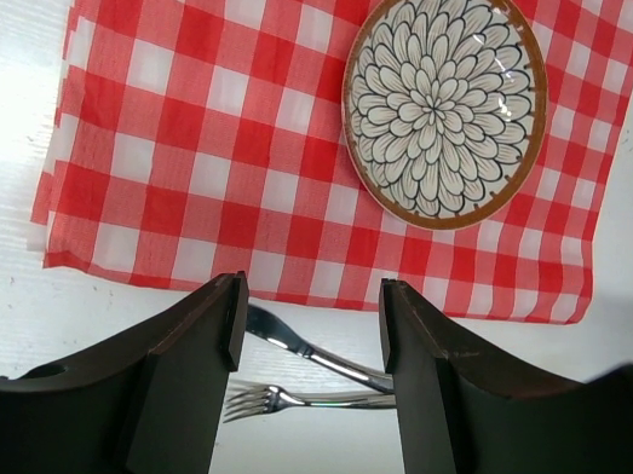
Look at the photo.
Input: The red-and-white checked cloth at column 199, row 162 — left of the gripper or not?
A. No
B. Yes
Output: B.
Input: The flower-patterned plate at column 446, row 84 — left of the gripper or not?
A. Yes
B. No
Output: B.
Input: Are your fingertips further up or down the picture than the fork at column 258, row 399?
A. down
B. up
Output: B.
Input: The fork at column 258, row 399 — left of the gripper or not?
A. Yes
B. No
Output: A.
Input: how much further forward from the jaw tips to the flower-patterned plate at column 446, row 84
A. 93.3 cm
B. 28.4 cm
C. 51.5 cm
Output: B.
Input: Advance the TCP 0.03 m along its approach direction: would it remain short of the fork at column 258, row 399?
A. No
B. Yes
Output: B.
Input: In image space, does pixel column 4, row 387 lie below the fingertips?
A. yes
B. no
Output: A.
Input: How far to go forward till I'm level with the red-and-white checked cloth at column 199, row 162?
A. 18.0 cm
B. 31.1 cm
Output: A.
